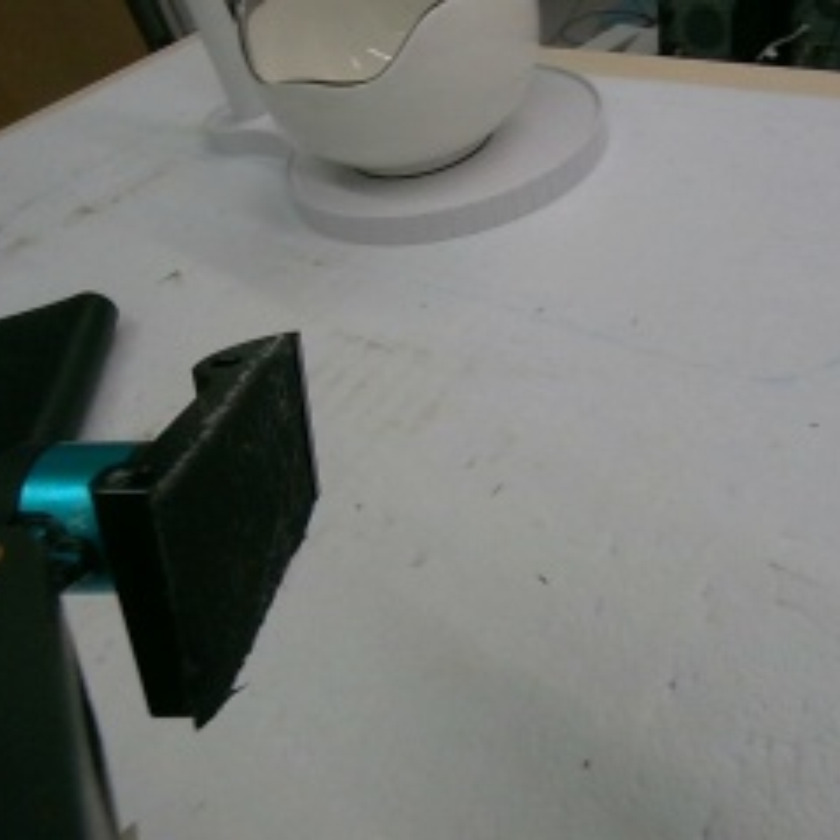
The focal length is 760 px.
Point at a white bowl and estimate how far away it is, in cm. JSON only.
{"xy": [393, 78], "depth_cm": 30.0}
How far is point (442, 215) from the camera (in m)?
0.333
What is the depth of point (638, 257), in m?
0.303
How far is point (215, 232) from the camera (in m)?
0.383
